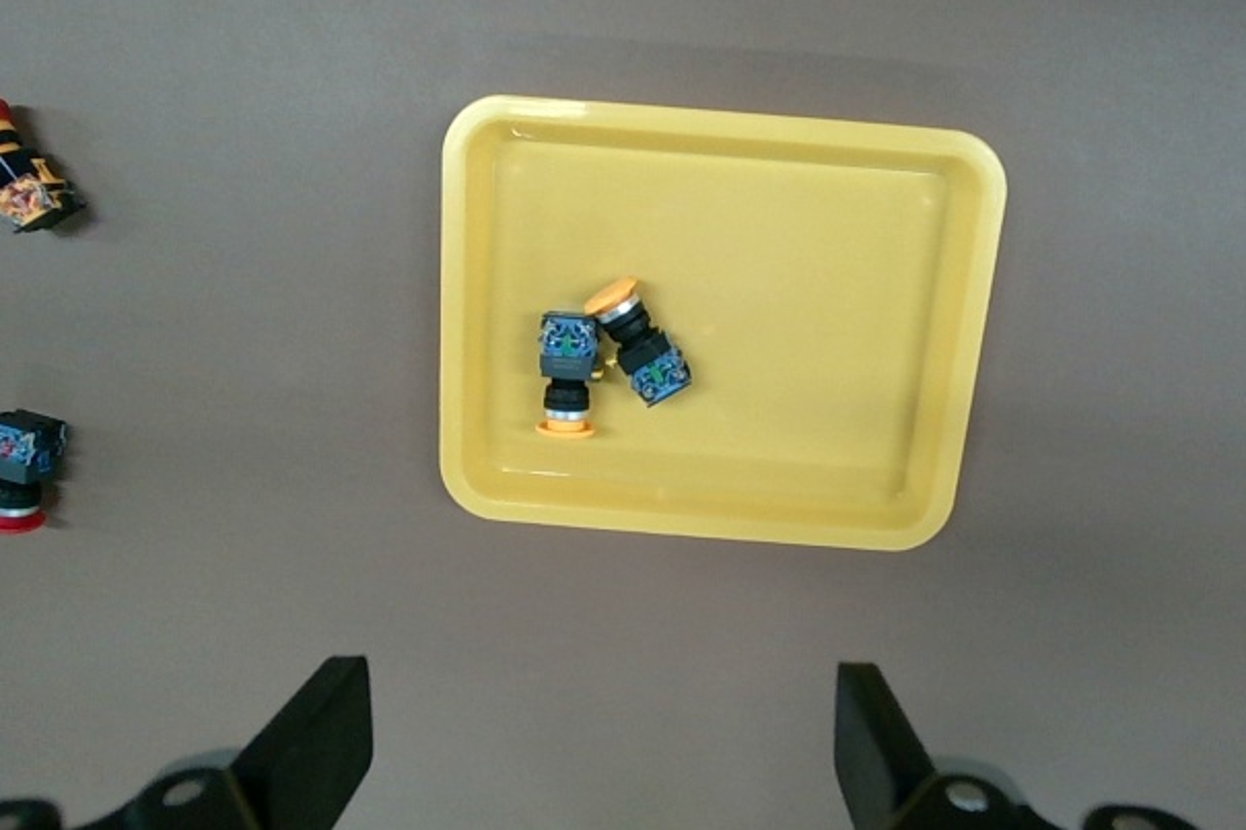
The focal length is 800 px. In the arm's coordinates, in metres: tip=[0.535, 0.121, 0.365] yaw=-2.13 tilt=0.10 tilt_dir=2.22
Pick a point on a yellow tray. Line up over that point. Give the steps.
Yellow tray: at (812, 256)
Where the gripper would land: (661, 373)
Offset right in the image ≈ 0.095 m
Offset up in the image ≈ 0.070 m
Image right, in the arm's axes = (cos(yaw), sin(yaw)) = (cos(-2.13), sin(-2.13)) = (-0.531, -0.848)
Image up, in the arm's axes = (-sin(yaw), cos(yaw)) = (0.848, -0.531)
Move = offset right × image right + offset up × image up = 0.095 × (-0.531, -0.848) + 0.070 × (0.848, -0.531) = (0.009, -0.118) m
Goal = tip + move = (0.535, 0.121) + (0.009, -0.118) = (0.544, 0.003) m
Distance to move = √(0.009² + (-0.118)²) = 0.118 m
Lined up already (within 0.02 m)? 0.118 ≥ 0.02, so no
